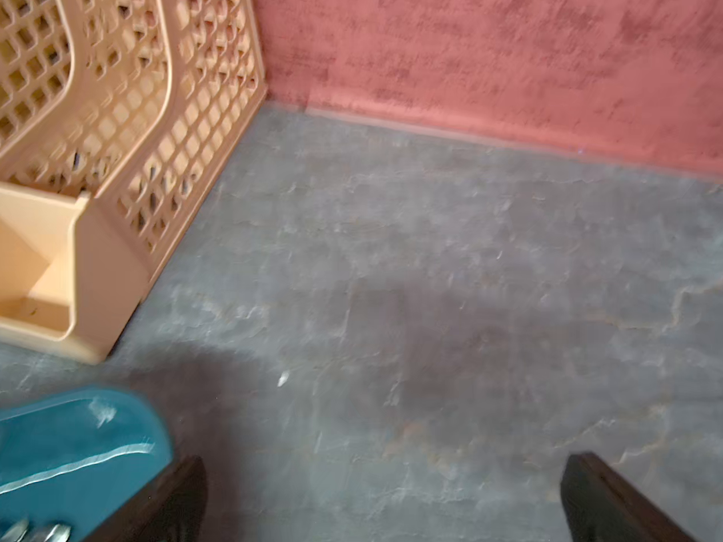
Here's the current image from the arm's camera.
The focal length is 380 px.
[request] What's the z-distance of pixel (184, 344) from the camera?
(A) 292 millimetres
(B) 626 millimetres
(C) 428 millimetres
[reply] (A) 292 millimetres
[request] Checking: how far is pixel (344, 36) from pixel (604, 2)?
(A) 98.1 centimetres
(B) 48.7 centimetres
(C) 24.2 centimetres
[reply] (C) 24.2 centimetres
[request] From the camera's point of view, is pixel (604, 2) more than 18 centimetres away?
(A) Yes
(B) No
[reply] (A) Yes
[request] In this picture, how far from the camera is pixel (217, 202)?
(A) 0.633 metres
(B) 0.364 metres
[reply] (B) 0.364 metres
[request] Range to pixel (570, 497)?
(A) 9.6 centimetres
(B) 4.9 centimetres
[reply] (A) 9.6 centimetres
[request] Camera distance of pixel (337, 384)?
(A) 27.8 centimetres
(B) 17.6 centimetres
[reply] (A) 27.8 centimetres
